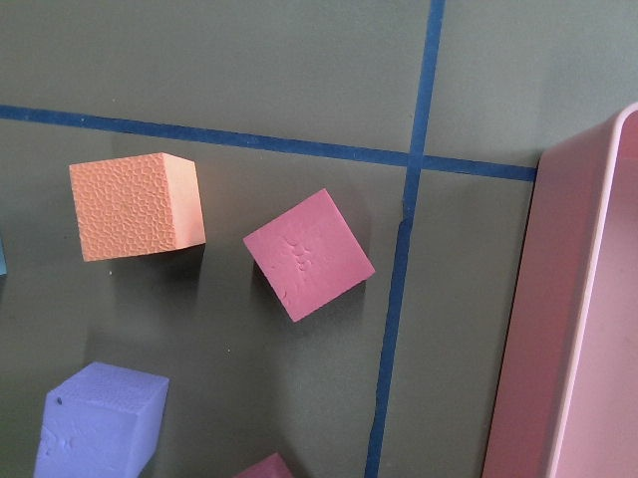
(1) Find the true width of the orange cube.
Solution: 0.079 metres
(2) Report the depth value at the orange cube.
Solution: 0.282 metres
